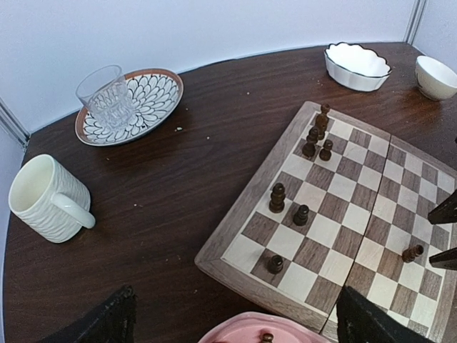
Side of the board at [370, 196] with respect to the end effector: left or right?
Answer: right
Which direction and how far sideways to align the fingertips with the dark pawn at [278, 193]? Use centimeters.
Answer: right by 4 cm
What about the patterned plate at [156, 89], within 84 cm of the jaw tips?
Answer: yes
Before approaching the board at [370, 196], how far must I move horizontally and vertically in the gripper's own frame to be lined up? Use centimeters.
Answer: right by 16 cm, down by 4 cm
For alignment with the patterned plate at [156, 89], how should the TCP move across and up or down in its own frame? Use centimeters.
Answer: left by 16 cm, up by 7 cm
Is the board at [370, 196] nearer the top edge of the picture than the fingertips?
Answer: yes
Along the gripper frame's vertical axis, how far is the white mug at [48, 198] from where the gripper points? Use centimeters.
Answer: down by 3 cm
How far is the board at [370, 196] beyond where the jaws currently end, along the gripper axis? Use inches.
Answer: 6 in
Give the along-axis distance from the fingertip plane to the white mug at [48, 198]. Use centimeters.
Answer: 13 cm
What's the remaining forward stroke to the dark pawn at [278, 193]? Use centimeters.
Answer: 14 cm
